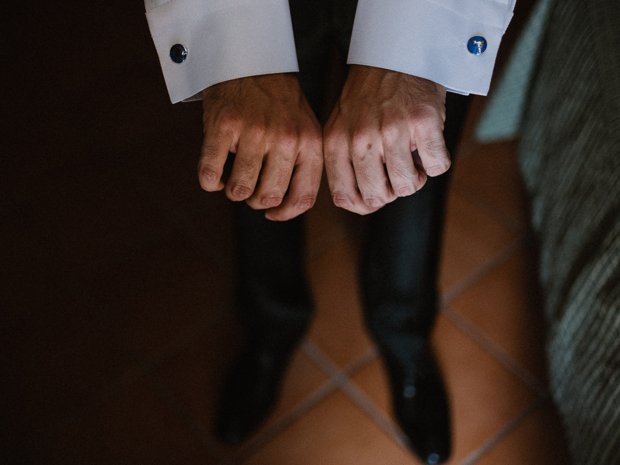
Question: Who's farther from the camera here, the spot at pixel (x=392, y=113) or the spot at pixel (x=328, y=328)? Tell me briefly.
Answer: My answer is the spot at pixel (x=328, y=328).

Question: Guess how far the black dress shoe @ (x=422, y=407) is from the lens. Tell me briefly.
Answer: Somewhere near 1.44 m.

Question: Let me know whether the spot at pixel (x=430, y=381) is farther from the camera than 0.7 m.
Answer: yes

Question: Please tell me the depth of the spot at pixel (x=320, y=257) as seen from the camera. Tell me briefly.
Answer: It's about 1.72 m away.

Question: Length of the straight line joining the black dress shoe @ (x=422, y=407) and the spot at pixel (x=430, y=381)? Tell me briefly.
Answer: Around 0.06 m.

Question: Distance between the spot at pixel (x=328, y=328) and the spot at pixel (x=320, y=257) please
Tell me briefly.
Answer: The distance is about 0.18 m.

